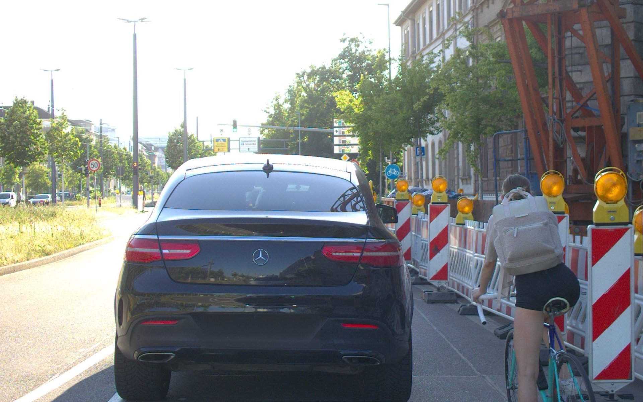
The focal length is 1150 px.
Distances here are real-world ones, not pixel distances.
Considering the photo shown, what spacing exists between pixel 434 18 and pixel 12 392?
196 ft

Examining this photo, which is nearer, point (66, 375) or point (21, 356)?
point (66, 375)

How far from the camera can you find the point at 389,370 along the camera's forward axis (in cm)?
727

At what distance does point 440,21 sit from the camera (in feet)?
210

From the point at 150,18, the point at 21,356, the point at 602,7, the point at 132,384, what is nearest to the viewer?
the point at 132,384

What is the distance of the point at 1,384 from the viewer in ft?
28.3

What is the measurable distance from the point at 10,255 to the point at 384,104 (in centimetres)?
3315

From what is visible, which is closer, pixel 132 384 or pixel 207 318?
pixel 207 318

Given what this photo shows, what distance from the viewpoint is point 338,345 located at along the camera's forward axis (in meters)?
7.00

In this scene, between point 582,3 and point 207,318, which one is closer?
point 207,318

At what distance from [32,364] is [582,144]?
29.8 ft

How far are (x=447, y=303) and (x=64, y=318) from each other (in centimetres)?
501

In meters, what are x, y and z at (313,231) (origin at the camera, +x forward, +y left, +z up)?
(7.06, 0.03, -0.21)

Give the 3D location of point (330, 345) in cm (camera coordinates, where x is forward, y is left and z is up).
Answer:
(700, -7, -90)

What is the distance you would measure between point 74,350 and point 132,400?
264cm

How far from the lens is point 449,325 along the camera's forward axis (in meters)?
12.8

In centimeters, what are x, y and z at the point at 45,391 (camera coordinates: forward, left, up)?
(834, 199, -141)

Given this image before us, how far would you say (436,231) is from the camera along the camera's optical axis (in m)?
17.5

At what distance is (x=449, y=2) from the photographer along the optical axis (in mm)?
60288

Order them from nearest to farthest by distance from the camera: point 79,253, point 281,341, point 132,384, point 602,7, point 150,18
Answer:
1. point 281,341
2. point 132,384
3. point 602,7
4. point 79,253
5. point 150,18

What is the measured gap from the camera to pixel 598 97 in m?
15.8

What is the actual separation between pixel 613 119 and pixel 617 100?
0.28 meters

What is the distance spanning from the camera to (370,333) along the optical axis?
7039 mm
